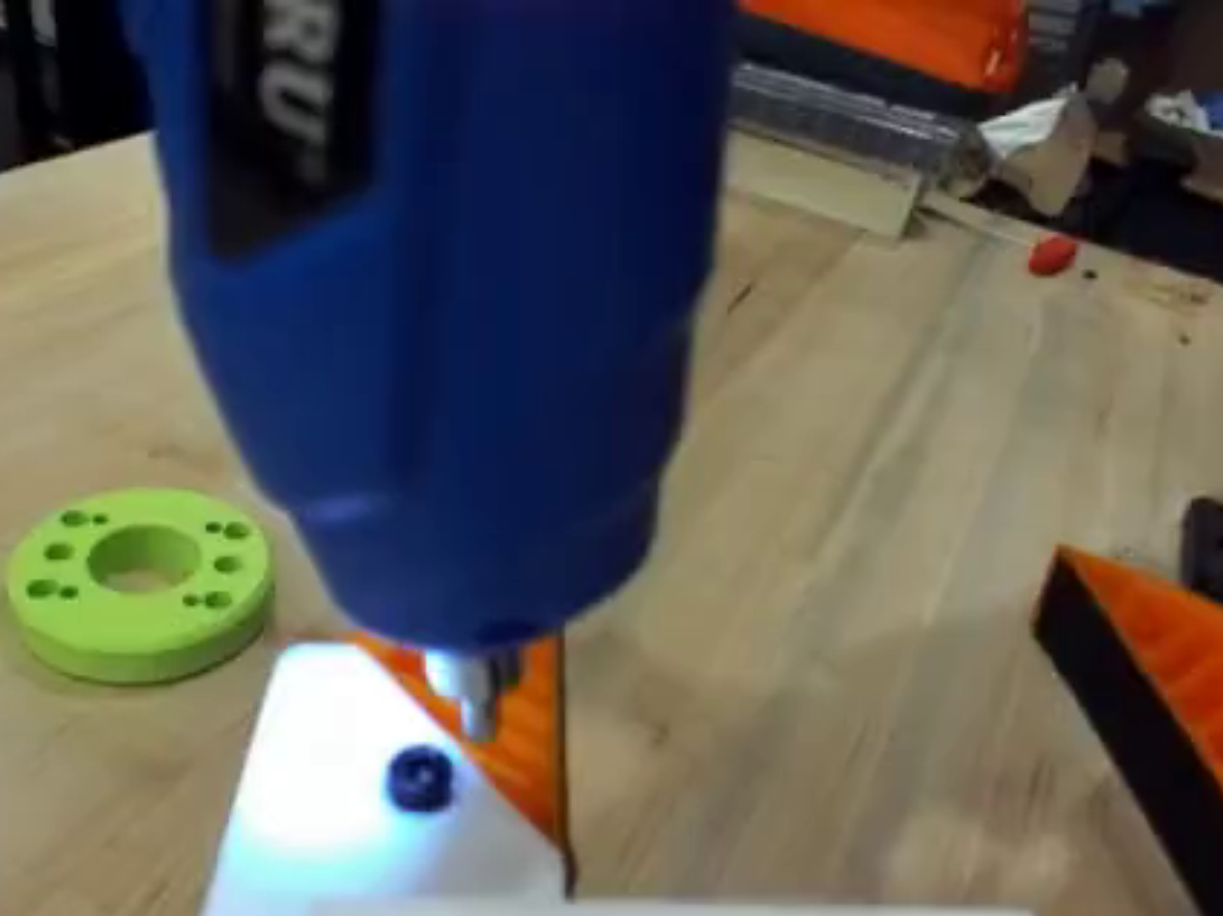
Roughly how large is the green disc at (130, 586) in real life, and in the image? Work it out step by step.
Actual size ≈ 8.5 cm
Edges: (7, 586), (270, 586)
Size in pixels = 270 - 7 = 263 px
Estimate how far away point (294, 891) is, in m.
0.10
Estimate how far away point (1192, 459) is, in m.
0.60
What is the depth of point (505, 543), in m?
0.11
